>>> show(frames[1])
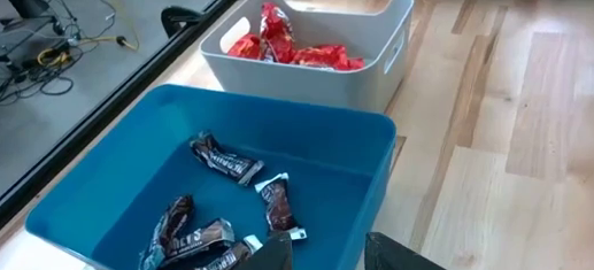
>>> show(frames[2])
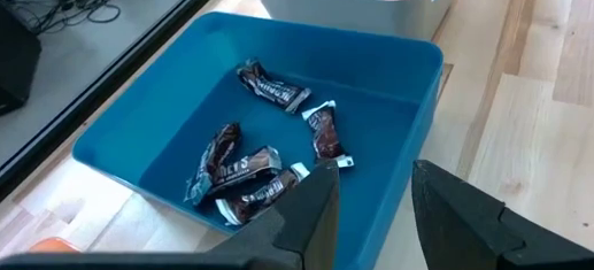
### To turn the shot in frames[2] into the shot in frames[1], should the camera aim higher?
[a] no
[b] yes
b

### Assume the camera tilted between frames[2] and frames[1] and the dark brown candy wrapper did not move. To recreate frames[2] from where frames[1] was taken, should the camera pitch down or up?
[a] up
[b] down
b

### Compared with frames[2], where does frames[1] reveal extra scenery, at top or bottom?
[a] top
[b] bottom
a

